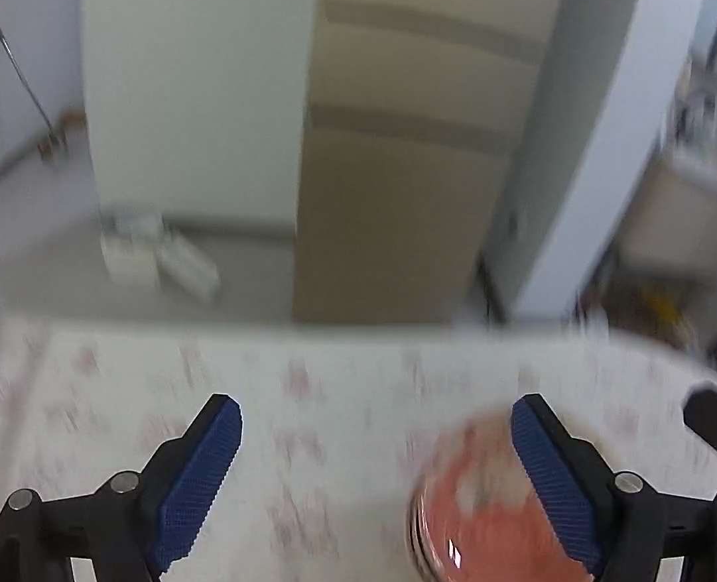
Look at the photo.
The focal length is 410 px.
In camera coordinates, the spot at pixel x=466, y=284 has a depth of 120 cm.
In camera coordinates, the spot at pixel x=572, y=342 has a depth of 40 cm.
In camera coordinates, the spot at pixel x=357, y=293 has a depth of 121 cm.
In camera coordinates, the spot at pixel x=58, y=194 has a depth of 173 cm.
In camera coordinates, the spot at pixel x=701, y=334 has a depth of 156 cm.
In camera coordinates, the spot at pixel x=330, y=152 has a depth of 92 cm.
